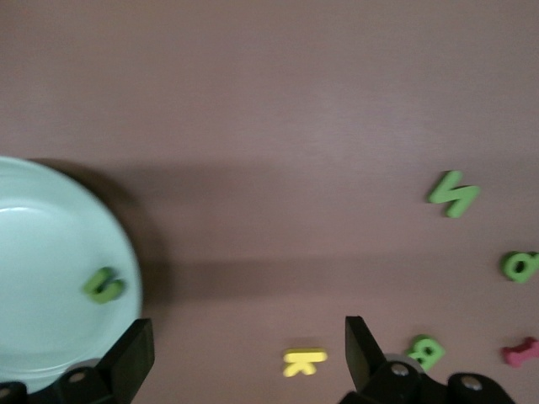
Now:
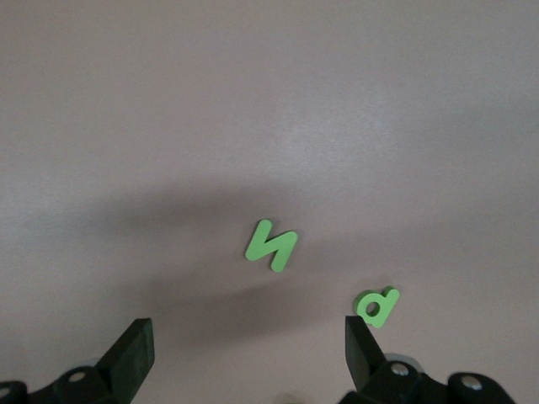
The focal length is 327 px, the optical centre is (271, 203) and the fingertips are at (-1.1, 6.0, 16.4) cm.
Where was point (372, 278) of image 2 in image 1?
[521, 241]
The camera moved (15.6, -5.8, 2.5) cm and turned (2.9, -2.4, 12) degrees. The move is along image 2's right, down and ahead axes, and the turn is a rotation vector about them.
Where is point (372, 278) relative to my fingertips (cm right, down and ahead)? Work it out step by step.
In image 1: (521, 241)
Lens distortion: small
Without the rotation = (521, 241) rotated by (-2.9, 2.4, -12) degrees = (549, 203)
Shift in x = 549 − 372 = 177 px
Pixels from centre = 549 − 271 = 278 px
Depth = (focal length × move right − pixels from centre × move ahead) ÷ shift = (327 × 15.6 − 278 × 2.5) ÷ 177 = (5101.2 − 695) ÷ 177 = 4406.2 ÷ 177 = 24.9 cm
Right of the camera = (x − centre x) × depth ÷ focal length = (372 − 271) × 24.9 ÷ 327 = 7.7 cm
Down from the camera = (y − centre y) × depth ÷ focal length = (278 − 203) × 24.9 ÷ 327 = 5.7 cm
Offset = (right, down, depth) − fingertips = (7.7, 5.7, 24.9) − (-1.1, 6.0, 16.4) = (8.8, -0.3, 8.5) cm
Would closing now pinch that exact spot? no
